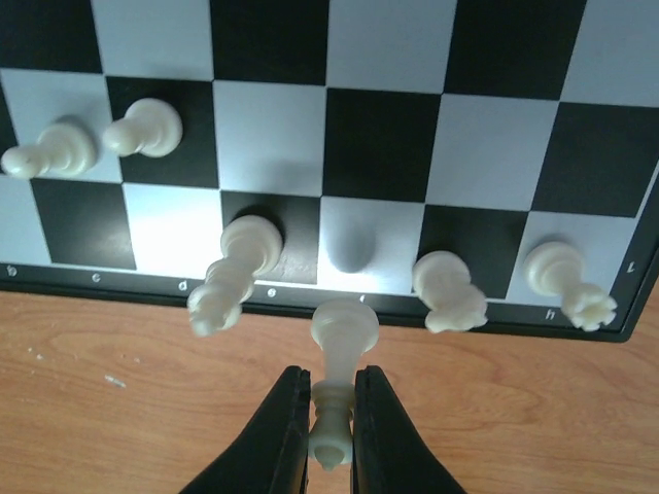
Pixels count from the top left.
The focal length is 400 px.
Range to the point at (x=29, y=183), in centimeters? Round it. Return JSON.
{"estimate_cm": 13}

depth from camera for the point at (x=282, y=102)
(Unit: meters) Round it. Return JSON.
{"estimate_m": 0.11}

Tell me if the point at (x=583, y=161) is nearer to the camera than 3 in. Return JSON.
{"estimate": false}

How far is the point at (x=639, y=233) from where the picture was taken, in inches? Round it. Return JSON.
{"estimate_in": 5}

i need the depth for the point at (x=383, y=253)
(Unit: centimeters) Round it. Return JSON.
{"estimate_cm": 13}

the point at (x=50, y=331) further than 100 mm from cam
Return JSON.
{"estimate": true}

